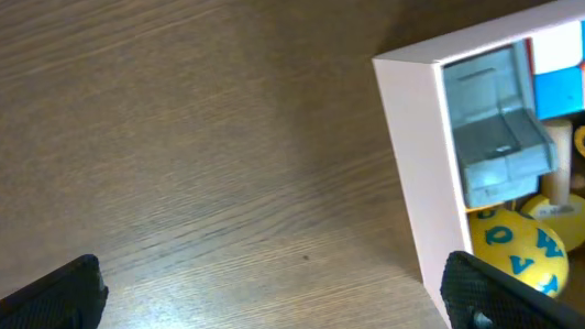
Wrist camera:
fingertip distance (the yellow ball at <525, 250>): 7 in.
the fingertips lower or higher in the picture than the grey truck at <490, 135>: Lower.
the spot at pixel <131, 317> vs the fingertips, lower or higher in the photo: Lower.
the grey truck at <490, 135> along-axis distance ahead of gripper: 4 in.
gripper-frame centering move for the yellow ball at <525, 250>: 6 in right, 3 in down.
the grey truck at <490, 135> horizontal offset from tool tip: 4 in right.
